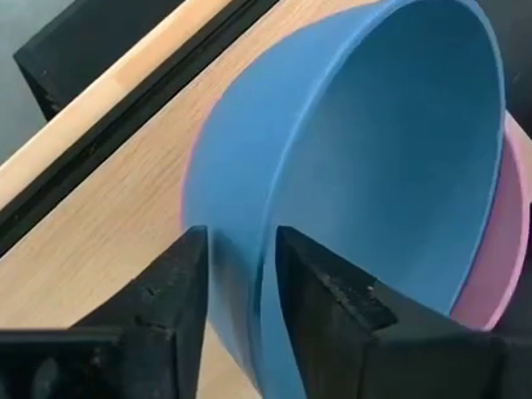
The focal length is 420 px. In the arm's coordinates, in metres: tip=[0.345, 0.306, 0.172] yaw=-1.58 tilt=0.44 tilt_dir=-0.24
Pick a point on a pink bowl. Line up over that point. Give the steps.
Pink bowl: pixel (514, 238)
Spot straight below the gripper: (243, 243)
Offset right in the picture ≈ 0.132 m
Offset up in the picture ≈ -0.004 m
Picture right, in the arm's axes = (cos(yaw), sin(yaw)) = (cos(-1.58), sin(-1.58)) = (-0.009, -1.000)
Picture up, in the arm's axes = (-sin(yaw), cos(yaw)) = (1.000, -0.009)
Move = offset right × picture right + offset up × picture up = 0.132 × (-0.009, -1.000) + (-0.004) × (1.000, -0.009) = (-0.005, -0.132) m
New position = tip + move = (0.345, 0.306) + (-0.005, -0.132) = (0.340, 0.174) m
Distance to move = √((-0.005)² + (-0.132)²) = 0.132 m
Lined up already (within 0.02 m)? 0.132 ≥ 0.02, so no
